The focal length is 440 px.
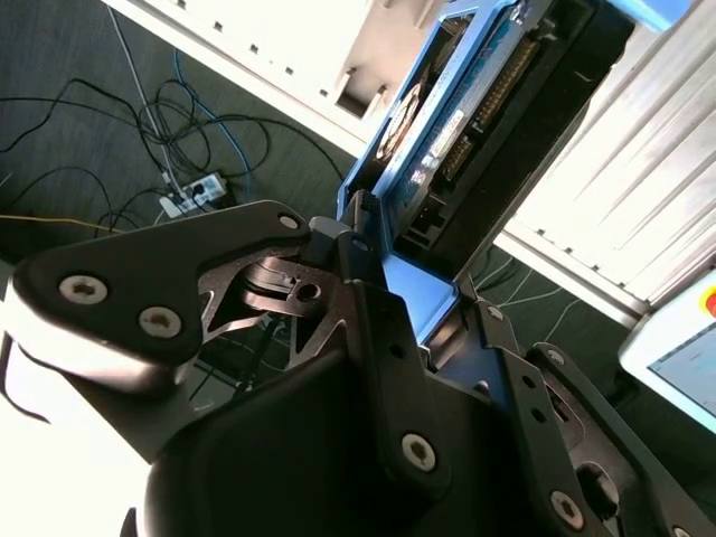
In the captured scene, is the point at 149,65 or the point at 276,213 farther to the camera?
the point at 149,65

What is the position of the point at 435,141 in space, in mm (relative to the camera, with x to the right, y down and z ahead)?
(26, -41, 144)

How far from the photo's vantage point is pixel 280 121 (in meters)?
1.300

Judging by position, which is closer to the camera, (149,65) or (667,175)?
(667,175)

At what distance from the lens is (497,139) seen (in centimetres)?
12.7

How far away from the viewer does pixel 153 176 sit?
142.5cm

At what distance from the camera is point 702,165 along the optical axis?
0.436 meters

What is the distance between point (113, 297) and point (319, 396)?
0.037 m

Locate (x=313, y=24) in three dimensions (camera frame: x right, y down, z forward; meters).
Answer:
(-0.040, -0.231, 0.419)

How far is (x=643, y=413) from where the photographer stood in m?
1.557

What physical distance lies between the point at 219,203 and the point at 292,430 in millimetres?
1435

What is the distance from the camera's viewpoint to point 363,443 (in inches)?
2.72

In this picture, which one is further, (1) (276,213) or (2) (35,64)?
(2) (35,64)

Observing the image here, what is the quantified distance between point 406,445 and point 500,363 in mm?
45

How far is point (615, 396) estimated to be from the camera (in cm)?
152.6

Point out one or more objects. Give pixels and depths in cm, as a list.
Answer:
- disk (492, 111): 12.5 cm

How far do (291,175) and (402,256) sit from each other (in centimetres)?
128.6

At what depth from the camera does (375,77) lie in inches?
16.84
